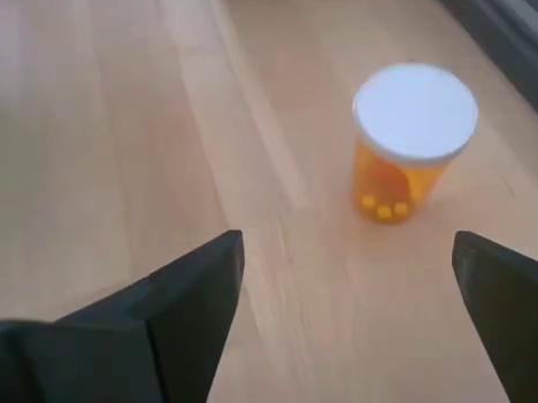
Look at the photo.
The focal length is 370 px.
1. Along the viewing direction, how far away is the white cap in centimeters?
Somewhere near 14.2 cm.
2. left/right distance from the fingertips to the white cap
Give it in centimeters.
About 2.8 cm right.
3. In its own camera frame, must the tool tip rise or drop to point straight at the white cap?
Shift up.
